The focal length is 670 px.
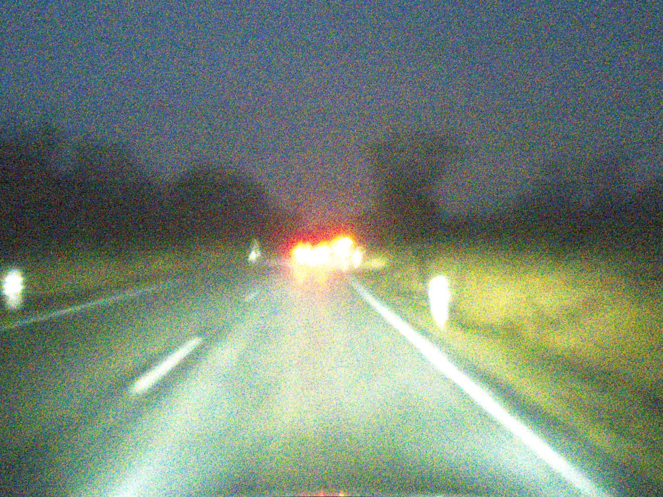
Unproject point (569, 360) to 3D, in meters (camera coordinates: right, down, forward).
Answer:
(3.62, 1.62, 10.25)

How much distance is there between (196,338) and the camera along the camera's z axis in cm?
1085

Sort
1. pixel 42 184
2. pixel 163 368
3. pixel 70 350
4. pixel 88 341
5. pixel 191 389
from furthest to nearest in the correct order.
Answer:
pixel 42 184 → pixel 88 341 → pixel 70 350 → pixel 163 368 → pixel 191 389

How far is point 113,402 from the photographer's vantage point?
21.1 ft

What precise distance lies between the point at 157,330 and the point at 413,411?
680 centimetres

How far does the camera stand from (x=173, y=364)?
28.4 ft

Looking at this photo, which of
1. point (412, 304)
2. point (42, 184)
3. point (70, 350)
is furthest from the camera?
point (42, 184)

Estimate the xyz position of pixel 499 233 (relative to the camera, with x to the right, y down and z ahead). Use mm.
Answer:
(7227, -604, 28828)

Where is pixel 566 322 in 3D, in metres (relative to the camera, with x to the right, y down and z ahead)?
(4.65, 1.40, 13.33)

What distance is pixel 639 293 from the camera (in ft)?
41.2

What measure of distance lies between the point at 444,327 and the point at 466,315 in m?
3.98

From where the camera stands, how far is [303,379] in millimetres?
7792

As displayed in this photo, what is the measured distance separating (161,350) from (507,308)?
405 inches

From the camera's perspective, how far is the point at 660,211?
56.7 feet

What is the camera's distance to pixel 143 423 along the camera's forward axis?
224 inches

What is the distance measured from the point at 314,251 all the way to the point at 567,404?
36.6 metres

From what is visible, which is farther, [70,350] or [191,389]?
[70,350]

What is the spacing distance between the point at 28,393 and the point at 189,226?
160ft

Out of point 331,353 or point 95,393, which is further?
point 331,353

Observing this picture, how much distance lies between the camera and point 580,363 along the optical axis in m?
10.2

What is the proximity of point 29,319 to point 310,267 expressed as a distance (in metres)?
30.3

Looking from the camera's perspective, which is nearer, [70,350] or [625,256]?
[70,350]

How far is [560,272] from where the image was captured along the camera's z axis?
1771cm
